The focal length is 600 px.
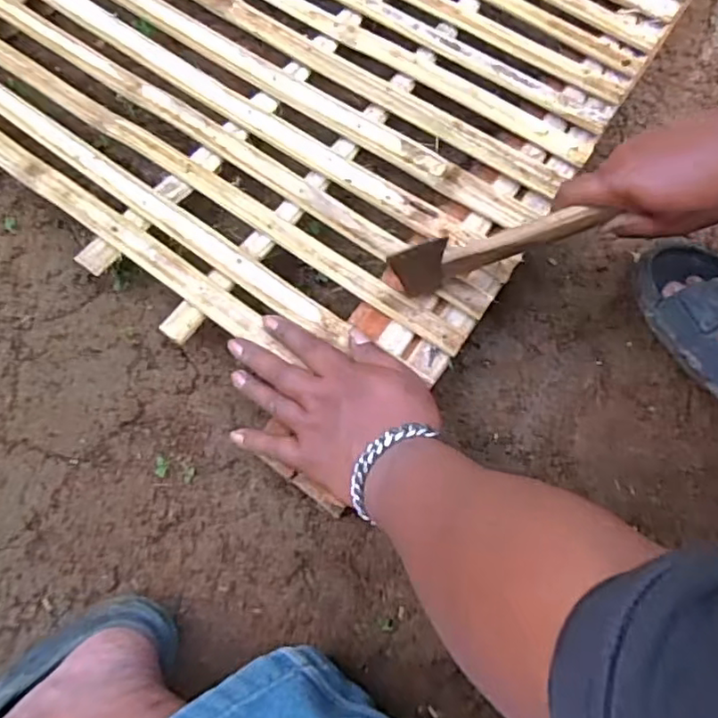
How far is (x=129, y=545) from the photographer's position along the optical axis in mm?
503

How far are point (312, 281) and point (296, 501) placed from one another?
19.1cm

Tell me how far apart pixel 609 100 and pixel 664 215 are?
0.713 ft

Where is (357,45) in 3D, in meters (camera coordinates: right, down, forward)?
(-0.001, -0.322, 0.573)

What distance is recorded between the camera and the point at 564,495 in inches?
10.78

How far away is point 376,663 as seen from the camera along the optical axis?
0.481 m

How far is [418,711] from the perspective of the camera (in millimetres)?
471

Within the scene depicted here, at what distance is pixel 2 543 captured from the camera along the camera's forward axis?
498mm

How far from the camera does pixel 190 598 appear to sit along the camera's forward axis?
1.618 ft

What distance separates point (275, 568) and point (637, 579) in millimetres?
359

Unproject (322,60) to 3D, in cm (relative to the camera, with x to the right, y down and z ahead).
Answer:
(-3.7, -30.4, 56.9)

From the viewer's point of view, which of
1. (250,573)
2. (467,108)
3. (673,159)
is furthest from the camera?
(467,108)

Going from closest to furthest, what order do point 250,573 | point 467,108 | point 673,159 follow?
point 673,159 < point 250,573 < point 467,108

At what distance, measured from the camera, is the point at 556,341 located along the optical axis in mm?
550

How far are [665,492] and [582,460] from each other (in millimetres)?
71

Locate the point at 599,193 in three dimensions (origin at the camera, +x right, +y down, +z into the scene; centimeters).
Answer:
(17.5, -12.2, 42.3)

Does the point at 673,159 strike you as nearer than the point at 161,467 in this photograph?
Yes

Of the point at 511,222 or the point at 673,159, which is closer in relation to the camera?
the point at 673,159

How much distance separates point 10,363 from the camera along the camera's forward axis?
53.1 cm

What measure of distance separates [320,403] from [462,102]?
32.7cm

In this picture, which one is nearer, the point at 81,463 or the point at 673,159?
the point at 673,159

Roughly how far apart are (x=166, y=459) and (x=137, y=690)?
16.8 cm

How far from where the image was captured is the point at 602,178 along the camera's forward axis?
0.417 m
